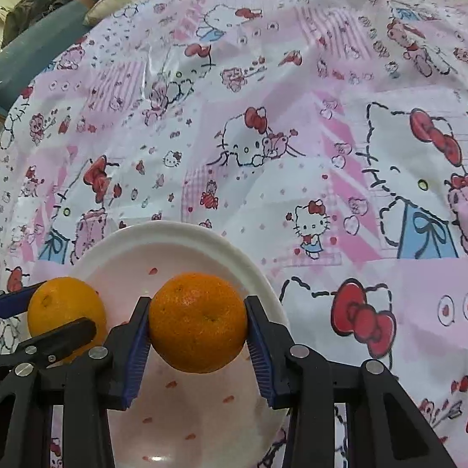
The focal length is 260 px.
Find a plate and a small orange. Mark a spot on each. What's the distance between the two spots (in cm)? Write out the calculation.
Plate: pixel (191, 433), depth ≈ 13.8 cm
Small orange: pixel (196, 314), depth ≈ 9.3 cm
Gap across the image ≈ 10.3 cm
Depth gap = 13.8 - 9.3 = 4.5 cm
Total distance = √(gap across the image² + depth gap²) = √(10.3² + 4.5²) = 11.2 cm
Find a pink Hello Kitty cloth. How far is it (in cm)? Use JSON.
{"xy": [354, 134], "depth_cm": 16.6}
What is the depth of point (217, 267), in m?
0.167
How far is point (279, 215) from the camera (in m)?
0.168
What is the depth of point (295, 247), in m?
0.155
